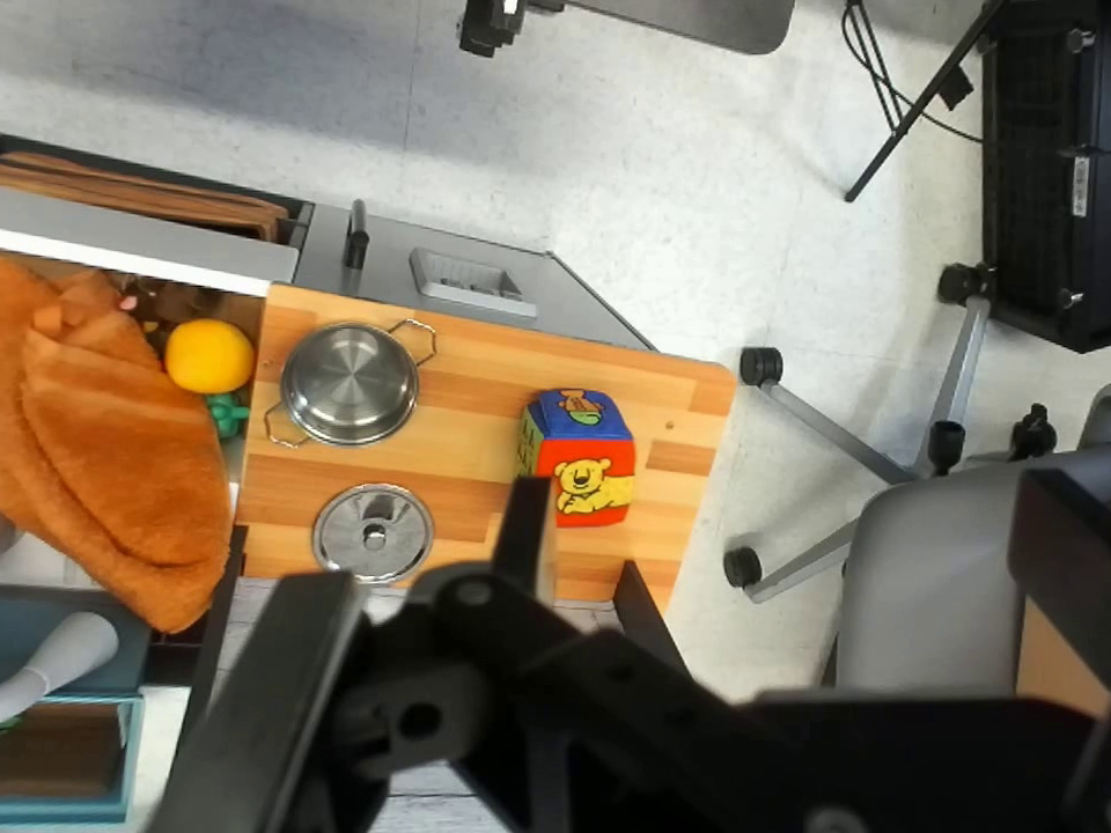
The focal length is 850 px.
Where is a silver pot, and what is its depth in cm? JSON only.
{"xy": [351, 384], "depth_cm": 62.9}
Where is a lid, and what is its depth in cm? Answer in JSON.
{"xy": [374, 531], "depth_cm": 70.9}
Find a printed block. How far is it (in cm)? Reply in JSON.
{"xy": [581, 456], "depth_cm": 62.4}
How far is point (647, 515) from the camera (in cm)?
78.3
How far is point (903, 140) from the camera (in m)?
1.486
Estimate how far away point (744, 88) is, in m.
1.355
